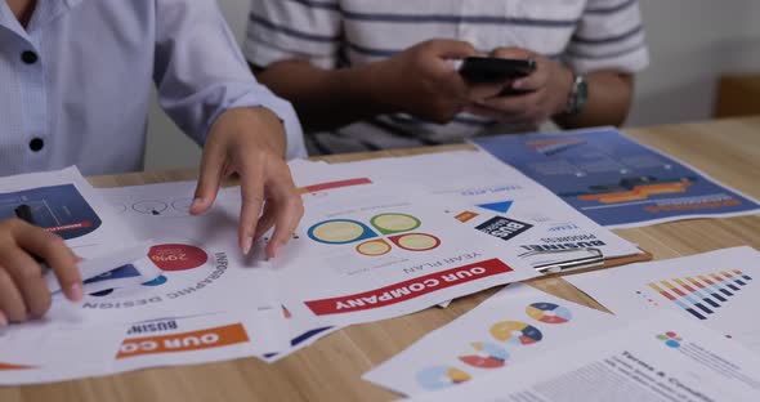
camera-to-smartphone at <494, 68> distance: 182 cm
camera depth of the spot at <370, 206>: 155 cm
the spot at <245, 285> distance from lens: 136 cm
